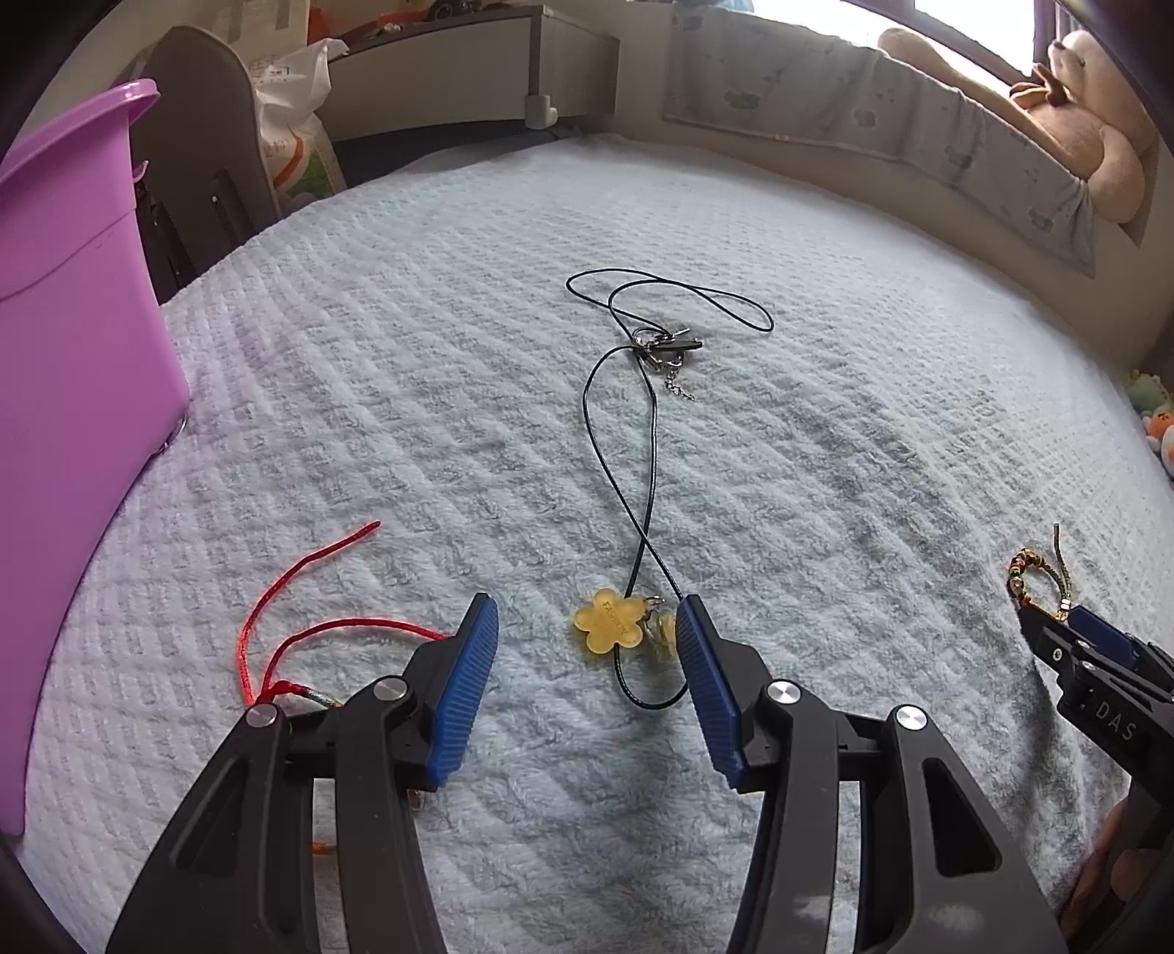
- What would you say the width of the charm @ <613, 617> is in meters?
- About 0.020 m.
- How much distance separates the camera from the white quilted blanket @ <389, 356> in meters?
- About 0.200 m.
